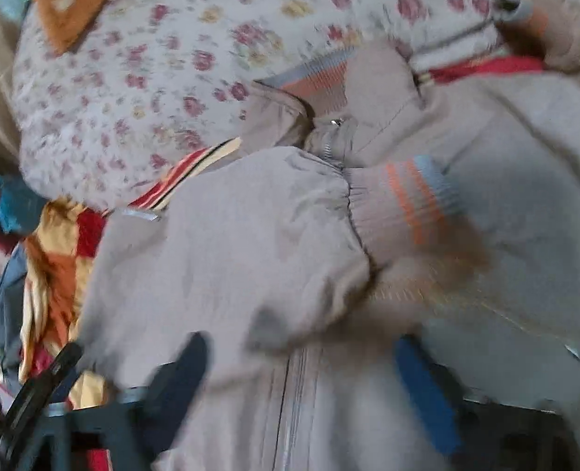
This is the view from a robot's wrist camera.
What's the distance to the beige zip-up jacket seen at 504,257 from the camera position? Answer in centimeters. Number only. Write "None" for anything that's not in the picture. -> 10.3
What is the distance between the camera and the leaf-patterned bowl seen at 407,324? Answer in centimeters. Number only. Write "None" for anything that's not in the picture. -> None
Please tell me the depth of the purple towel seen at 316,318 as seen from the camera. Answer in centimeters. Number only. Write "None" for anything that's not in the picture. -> None
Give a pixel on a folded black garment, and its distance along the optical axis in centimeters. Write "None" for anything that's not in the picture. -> None
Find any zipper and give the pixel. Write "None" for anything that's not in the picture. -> 290,433
